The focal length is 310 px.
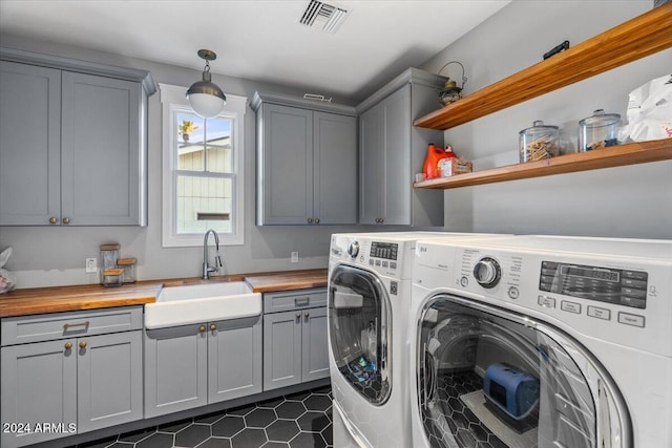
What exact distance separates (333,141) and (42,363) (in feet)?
8.50

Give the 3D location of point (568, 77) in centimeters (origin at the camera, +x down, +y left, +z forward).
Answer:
(-74, -116, 155)

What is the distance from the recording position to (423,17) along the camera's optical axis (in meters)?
2.06

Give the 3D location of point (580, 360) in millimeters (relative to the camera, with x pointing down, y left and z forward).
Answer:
(279, -500, 635)

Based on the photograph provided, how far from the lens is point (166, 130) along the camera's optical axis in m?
2.66

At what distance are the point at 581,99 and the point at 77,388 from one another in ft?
10.5

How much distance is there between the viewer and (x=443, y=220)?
2.43 m

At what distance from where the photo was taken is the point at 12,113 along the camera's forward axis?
6.48 ft

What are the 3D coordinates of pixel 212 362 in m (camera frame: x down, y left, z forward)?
(0.97, 0.86, 2.16)

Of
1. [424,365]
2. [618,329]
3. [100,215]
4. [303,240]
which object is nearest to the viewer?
[618,329]

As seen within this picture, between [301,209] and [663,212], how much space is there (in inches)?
90.2

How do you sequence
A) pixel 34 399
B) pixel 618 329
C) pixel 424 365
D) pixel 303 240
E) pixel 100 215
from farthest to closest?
pixel 303 240 > pixel 100 215 > pixel 34 399 > pixel 424 365 > pixel 618 329

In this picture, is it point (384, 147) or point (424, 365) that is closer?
point (424, 365)

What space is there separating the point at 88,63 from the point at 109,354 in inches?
75.3

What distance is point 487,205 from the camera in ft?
6.85

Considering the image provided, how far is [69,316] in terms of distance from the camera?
1.84 metres

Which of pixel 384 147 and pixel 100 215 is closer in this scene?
pixel 100 215

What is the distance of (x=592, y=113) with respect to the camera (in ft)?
4.77

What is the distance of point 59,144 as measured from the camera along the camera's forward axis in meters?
2.08

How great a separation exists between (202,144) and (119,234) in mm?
1026

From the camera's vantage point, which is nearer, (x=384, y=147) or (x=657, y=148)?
(x=657, y=148)

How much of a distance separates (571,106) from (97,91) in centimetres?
295

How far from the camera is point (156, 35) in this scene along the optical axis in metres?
2.25
